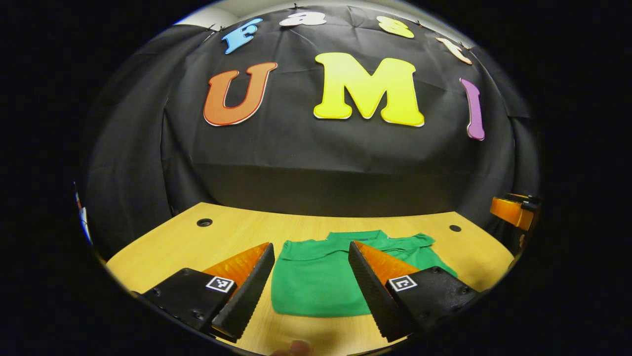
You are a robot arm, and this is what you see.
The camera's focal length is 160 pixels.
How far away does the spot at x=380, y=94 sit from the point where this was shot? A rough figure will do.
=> That's 14 in.
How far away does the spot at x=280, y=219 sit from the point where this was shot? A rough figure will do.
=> That's 18 in.
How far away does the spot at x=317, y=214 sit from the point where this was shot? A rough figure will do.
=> That's 19 in.
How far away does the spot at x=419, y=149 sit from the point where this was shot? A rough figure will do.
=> That's 15 in.
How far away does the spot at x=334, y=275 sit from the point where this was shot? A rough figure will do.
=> That's 9 in.
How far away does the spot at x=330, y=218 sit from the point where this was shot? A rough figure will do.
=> That's 19 in.
